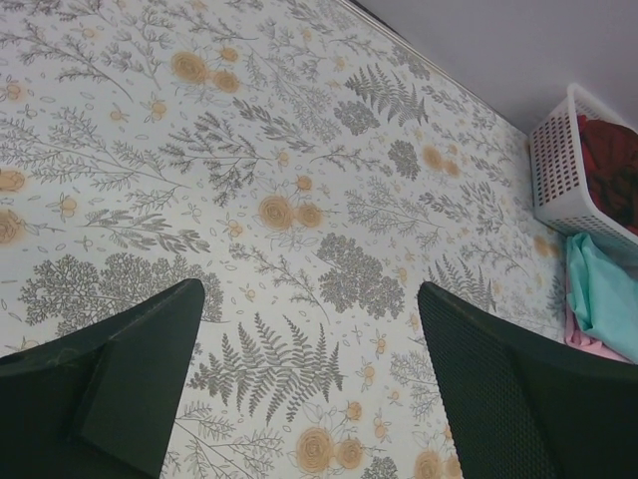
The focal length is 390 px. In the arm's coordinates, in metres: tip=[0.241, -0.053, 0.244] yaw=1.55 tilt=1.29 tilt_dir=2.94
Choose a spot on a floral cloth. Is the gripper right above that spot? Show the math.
Floral cloth: pixel (260, 149)
Where the gripper would land: (172, 345)
Error right in the picture ≈ 0.067 m
Error up in the picture ≈ 0.214 m
Picture right, in the arm's axes = (cos(yaw), sin(yaw)) = (cos(1.55), sin(1.55)) = (0.021, 1.000)
Picture up, in the arm's axes = (-sin(yaw), cos(yaw)) = (-1.000, 0.021)
Move = error right · picture right + error up · picture up = 0.067 · (0.021, 1.000) + 0.214 · (-1.000, 0.021) = (-0.213, 0.071) m
Goal = tip + move = (0.241, -0.053) + (-0.213, 0.071) = (0.028, 0.018) m
Distance to move = √((-0.213)² + 0.071²) = 0.225 m
Lined up (within 0.02 m)? 0.225 ≥ 0.02, so no
